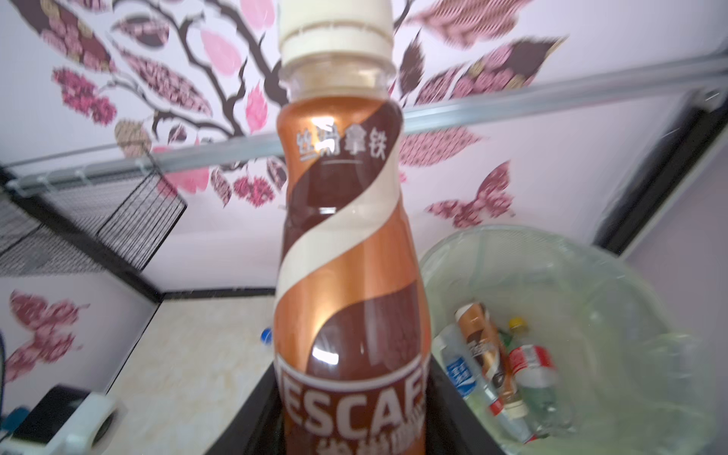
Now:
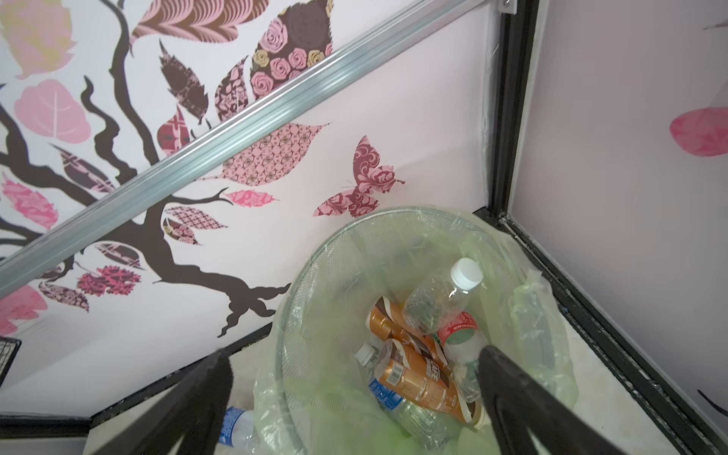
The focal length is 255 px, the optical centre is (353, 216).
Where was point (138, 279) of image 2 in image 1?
[272, 198]
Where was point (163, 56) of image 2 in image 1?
[413, 41]
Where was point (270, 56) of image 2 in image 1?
[483, 69]
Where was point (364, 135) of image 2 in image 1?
[509, 160]
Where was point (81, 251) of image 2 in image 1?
[255, 159]
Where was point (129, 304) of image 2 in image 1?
[251, 215]
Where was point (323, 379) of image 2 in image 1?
hidden
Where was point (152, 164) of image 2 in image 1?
hidden
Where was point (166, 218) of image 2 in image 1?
hidden
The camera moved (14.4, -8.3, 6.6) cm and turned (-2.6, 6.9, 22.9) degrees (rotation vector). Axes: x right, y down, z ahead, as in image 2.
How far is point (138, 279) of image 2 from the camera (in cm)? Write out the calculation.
In image 1: (272, 198)
Lens distortion: small
Corrected for the turn = (272, 198) rotated by (2.6, -6.9, -22.9) degrees = (234, 226)
Parallax in x = 234 - 138 = 96 px
Pixels from centre = 234 - 353 = -119 px
Depth = (focal length × move right - pixels from centre × move ahead) / parallax = (255 × 14.4 - (-119) × 6.6) / 96 = (3672 - (-785.4)) / 96 = 4457.4 / 96 = 46.4 cm
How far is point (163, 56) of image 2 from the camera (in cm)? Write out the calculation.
In image 1: (413, 41)
Lens distortion: small, but non-square pixels can throw off triangulation
Depth by eye ≈ 26.3 cm
